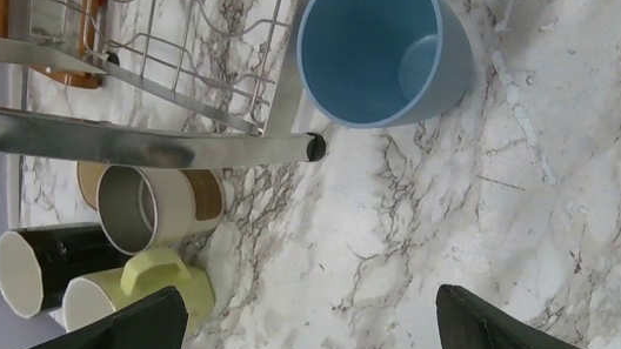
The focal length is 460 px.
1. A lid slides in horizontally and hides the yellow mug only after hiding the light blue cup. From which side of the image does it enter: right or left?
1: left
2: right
2
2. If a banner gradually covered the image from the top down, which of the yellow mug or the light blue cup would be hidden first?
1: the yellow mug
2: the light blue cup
2
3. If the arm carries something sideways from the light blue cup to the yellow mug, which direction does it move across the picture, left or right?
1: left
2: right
1
